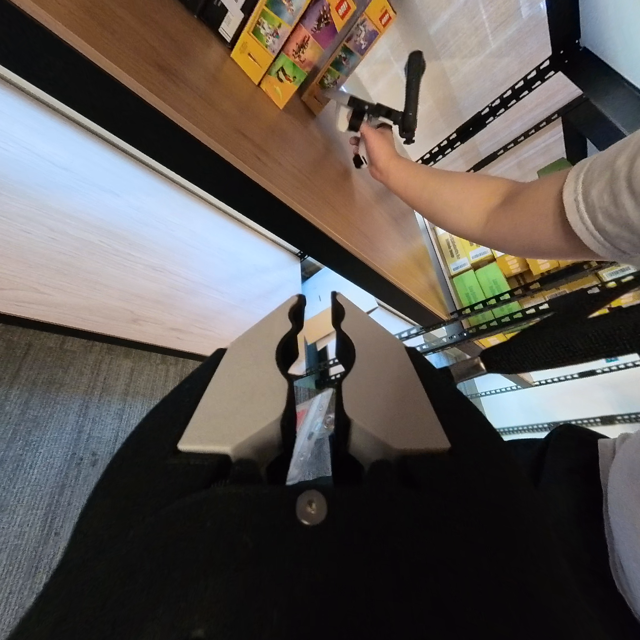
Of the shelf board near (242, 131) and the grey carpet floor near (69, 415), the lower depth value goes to the shelf board.
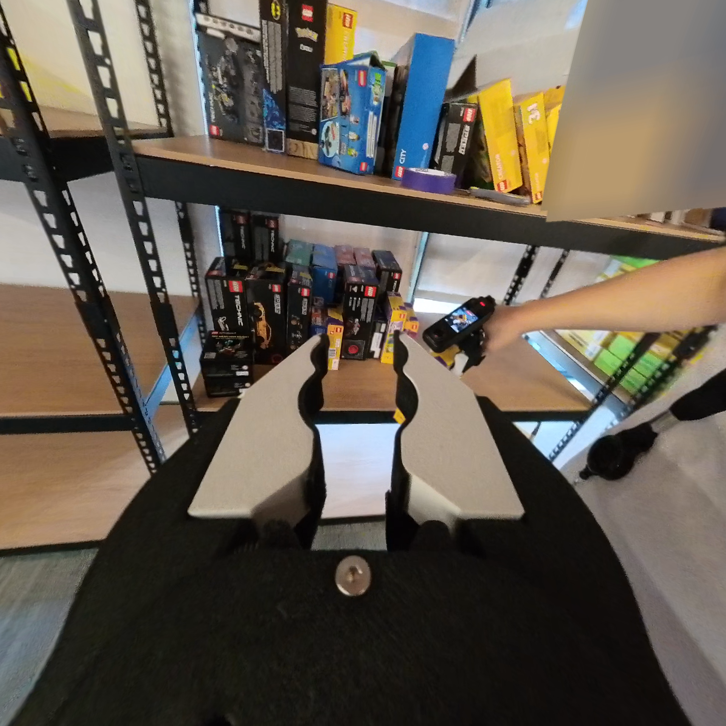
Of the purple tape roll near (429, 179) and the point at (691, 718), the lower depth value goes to the point at (691, 718).
